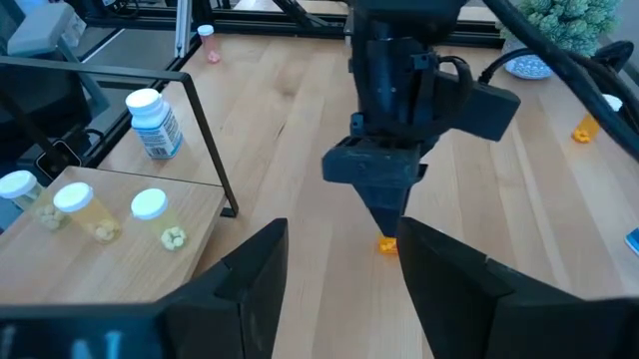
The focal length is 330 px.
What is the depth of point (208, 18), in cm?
67.4
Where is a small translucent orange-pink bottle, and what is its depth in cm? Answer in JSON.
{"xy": [205, 30], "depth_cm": 56.5}
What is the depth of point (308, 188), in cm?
39.7
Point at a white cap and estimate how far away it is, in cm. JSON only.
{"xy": [150, 203], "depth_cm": 25.6}
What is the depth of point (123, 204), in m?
0.332
